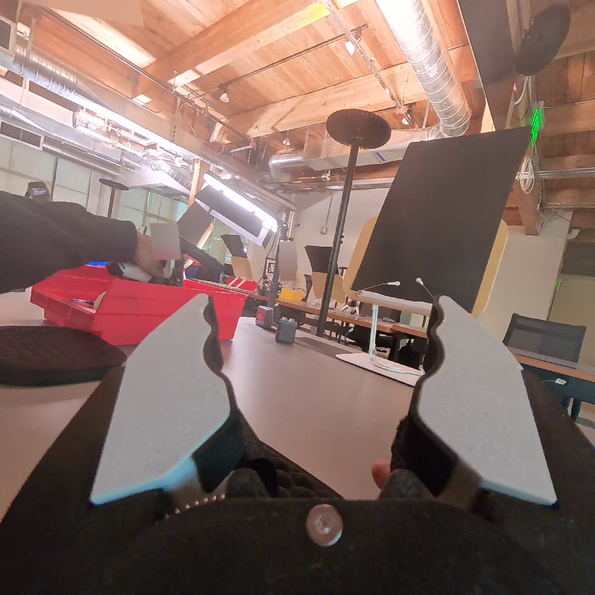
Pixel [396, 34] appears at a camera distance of 2110 mm.
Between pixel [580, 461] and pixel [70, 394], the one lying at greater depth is pixel [70, 394].
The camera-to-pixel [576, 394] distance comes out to 1340 mm.
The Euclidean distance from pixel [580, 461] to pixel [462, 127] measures 3646 mm.
